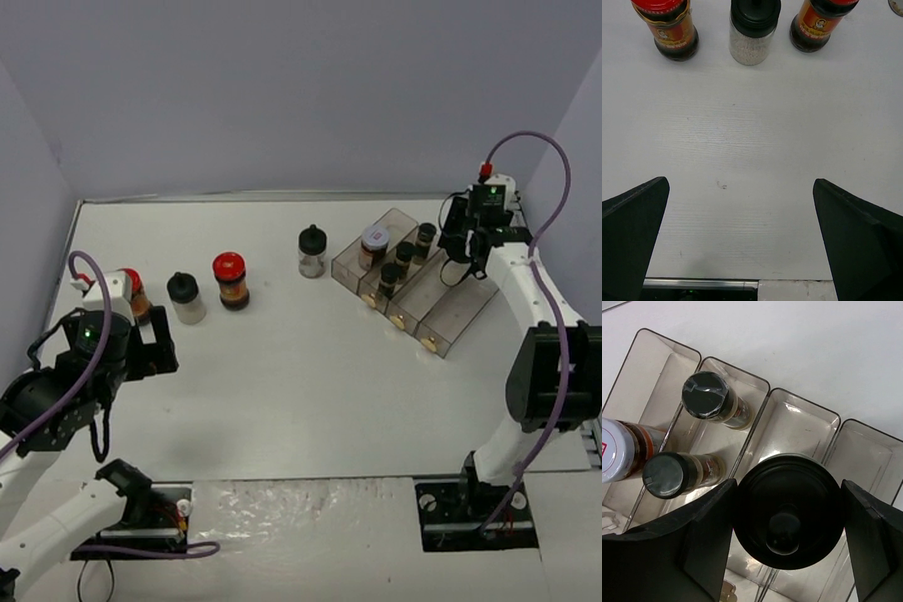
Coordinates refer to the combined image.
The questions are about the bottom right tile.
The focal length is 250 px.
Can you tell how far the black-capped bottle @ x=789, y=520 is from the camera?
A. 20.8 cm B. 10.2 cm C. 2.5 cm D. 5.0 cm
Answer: B
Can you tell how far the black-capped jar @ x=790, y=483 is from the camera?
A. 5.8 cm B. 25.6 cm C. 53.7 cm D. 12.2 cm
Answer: D
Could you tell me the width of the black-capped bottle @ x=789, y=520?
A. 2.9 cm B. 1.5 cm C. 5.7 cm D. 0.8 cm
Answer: C
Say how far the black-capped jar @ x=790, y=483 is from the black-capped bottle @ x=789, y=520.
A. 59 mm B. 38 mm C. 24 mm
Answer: C
